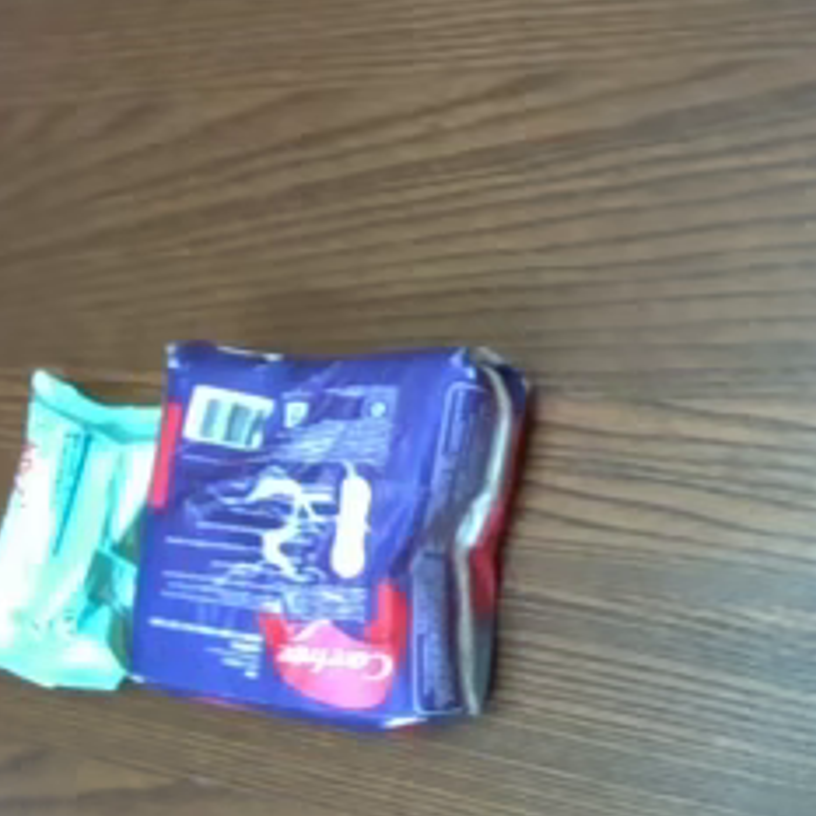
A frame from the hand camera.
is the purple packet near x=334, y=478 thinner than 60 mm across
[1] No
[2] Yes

[1] No

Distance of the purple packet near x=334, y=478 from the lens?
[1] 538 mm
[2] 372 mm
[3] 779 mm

[2] 372 mm

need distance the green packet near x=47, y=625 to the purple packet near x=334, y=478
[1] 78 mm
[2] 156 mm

[2] 156 mm

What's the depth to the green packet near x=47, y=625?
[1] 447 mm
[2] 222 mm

[1] 447 mm

